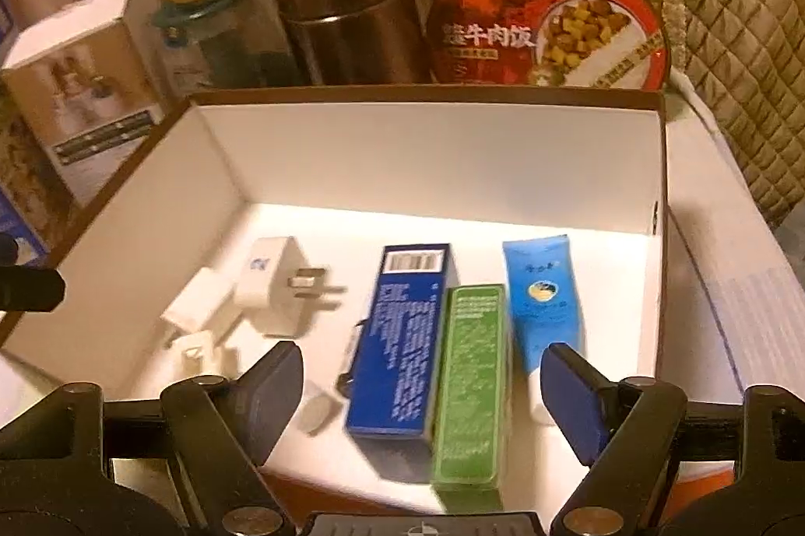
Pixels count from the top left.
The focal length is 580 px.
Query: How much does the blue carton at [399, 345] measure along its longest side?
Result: approx. 12.9 cm
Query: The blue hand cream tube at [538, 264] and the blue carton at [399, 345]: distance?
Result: approx. 13.3 cm
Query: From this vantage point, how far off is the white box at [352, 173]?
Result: approx. 42.3 cm
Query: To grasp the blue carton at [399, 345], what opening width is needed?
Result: approx. 4.2 cm
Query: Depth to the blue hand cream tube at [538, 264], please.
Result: approx. 37.8 cm
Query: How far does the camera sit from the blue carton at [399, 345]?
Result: approx. 28.3 cm
